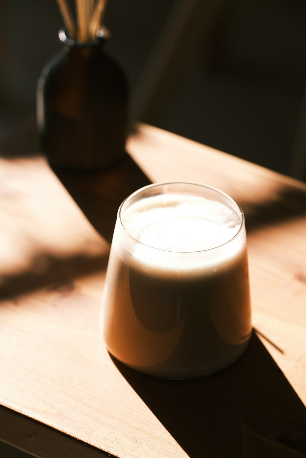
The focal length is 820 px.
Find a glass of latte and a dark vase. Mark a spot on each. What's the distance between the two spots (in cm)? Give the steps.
Glass of latte: pixel (178, 282), depth: about 46.4 cm
Dark vase: pixel (82, 106), depth: about 65.4 cm
Gap in the image plane: about 14.7 cm
Depth gap = 65.4 - 46.4 = 19.0 cm
Distance = sqrt(gap in the image plane^2 + depth gap^2) = sqrt(14.7^2 + 19.0^2) = 24.0 cm
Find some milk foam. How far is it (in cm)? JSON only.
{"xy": [180, 222], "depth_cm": 48.7}
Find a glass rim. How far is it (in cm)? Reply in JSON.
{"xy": [180, 183], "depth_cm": 51.4}
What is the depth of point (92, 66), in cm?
65.6
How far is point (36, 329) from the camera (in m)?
0.533
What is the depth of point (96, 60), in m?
0.658
